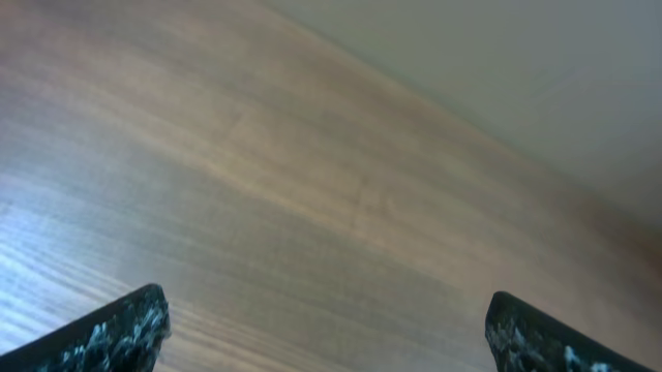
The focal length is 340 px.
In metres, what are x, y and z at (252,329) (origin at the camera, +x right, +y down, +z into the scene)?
(-0.060, 0.108, 0.254)

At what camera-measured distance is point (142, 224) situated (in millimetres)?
263

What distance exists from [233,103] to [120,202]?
17.3 centimetres

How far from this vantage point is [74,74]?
316 millimetres

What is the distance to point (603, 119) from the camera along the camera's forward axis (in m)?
0.61

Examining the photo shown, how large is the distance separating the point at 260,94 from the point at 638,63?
59.9 centimetres

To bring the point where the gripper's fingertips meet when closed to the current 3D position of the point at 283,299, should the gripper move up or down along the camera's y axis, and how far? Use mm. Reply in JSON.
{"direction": "down", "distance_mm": 60}

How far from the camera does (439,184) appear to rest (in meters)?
0.48

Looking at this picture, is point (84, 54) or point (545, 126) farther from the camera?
point (545, 126)

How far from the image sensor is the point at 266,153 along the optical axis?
0.37 meters

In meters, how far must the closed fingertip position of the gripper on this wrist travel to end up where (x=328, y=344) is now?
0.20

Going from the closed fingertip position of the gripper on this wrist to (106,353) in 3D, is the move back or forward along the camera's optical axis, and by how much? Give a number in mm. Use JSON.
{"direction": "back", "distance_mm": 24}

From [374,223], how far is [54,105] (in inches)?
12.72

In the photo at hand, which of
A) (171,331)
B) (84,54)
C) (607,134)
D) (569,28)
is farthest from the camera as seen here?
(607,134)

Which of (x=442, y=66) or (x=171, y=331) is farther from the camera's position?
(x=442, y=66)

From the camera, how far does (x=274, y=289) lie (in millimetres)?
281

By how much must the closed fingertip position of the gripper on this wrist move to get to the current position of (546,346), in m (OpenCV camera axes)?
(0.047, 0.000, -0.025)

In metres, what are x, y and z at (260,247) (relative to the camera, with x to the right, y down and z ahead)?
(-0.063, 0.054, 0.297)

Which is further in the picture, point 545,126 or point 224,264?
point 545,126

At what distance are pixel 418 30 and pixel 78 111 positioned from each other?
1.631 ft

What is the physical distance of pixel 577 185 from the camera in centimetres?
71.4

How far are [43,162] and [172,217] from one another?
0.337 ft

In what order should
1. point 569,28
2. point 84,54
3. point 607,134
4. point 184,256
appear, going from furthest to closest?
point 607,134
point 569,28
point 84,54
point 184,256

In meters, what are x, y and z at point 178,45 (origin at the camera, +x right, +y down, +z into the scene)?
(-0.187, -0.172, 0.407)

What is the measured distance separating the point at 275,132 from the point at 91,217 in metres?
0.20

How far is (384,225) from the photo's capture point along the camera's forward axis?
382 mm

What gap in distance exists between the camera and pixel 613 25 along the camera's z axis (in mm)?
503
